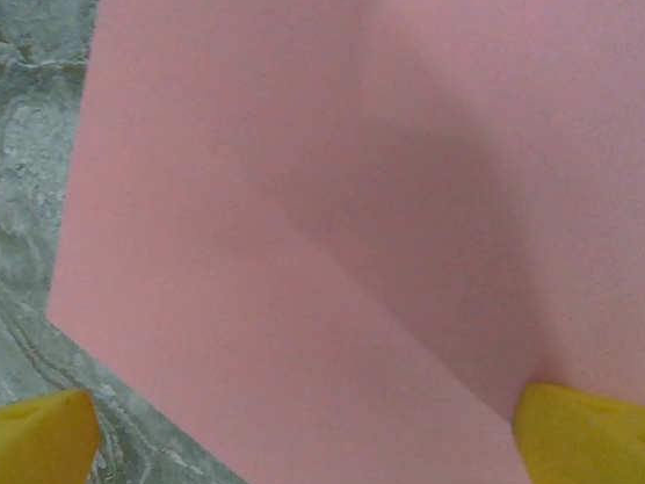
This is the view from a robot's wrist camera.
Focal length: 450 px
Q: What distance separates the surface at (x=303, y=26) from the camera, in centimeters?
A: The depth is 9.9 centimetres.
Q: What distance separates the sheet at pixel (x=314, y=215) from the camera, in centimeters?
A: The depth is 10.7 centimetres.
Q: What distance separates the surface at (x=587, y=388) from the camera, in centimeters?
A: The depth is 9.0 centimetres.
Q: What distance separates the surface at (x=147, y=27) from the camera, in centimeters?
A: The depth is 11.7 centimetres.
Q: What distance separates the surface at (x=396, y=283) from the camera, in centimeters?
A: The depth is 10.2 centimetres.
Q: What distance separates the surface at (x=484, y=430) from the camera, in centimeters?
A: The depth is 10.1 centimetres.
Q: Looking at this photo, what's the depth of the surface at (x=472, y=53), in centimeters?
A: Depth: 8.7 centimetres.
Q: Estimate the distance between the camera and the surface at (x=379, y=417). (Unit: centimeters)
A: I'd estimate 11.1 centimetres.
